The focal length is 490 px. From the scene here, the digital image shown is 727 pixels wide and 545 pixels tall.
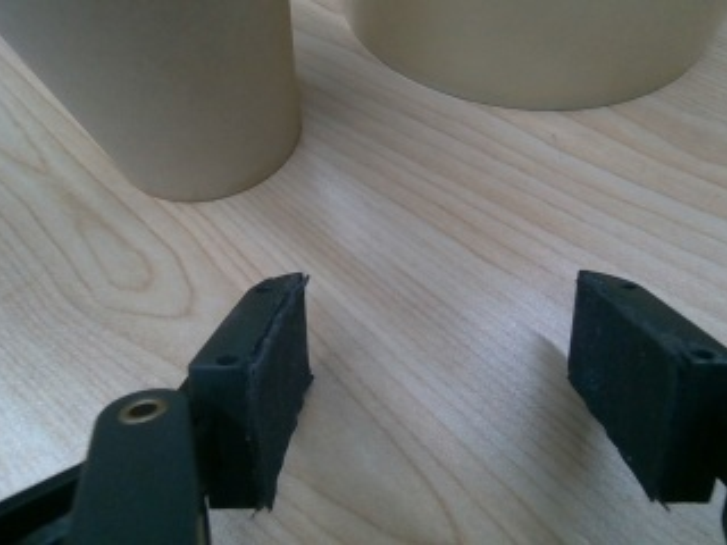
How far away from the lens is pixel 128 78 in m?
0.099

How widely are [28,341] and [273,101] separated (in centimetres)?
7.9

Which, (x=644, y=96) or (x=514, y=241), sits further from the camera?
(x=644, y=96)

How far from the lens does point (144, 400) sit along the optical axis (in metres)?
0.063

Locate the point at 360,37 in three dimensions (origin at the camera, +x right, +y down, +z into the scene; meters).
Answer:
(-0.001, -0.079, 0.166)

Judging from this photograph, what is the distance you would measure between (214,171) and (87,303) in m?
0.043

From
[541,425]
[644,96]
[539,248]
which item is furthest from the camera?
[644,96]

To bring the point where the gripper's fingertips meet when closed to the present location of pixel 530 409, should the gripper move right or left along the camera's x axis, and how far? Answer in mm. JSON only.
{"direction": "right", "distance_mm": 18}

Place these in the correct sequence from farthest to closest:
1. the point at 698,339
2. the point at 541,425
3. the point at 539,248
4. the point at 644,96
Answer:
the point at 644,96, the point at 539,248, the point at 541,425, the point at 698,339

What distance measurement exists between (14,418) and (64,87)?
0.069 meters

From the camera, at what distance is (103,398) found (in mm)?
108

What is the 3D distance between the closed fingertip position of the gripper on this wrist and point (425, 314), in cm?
0.3

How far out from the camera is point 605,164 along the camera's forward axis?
13.4 cm

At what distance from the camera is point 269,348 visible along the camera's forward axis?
7.0 centimetres

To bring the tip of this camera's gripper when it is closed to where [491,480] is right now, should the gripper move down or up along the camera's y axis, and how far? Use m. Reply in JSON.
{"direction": "down", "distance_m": 0.032}

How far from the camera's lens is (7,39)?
9.9 centimetres

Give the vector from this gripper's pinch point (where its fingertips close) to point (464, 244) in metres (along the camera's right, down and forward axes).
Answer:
(0.009, -0.016, 0.012)

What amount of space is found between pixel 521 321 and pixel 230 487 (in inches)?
2.83

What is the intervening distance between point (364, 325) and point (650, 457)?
0.064 m

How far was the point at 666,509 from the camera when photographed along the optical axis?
0.287 feet

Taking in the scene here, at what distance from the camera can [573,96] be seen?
0.141 metres

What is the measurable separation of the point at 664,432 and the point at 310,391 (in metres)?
0.067

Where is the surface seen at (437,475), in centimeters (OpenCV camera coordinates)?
(1.5, 4.0, 9.5)

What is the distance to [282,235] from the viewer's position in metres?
0.127

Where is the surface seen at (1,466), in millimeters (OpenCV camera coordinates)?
(-71, 38, 102)

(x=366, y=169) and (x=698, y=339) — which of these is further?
(x=366, y=169)

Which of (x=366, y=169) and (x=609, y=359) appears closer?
(x=609, y=359)
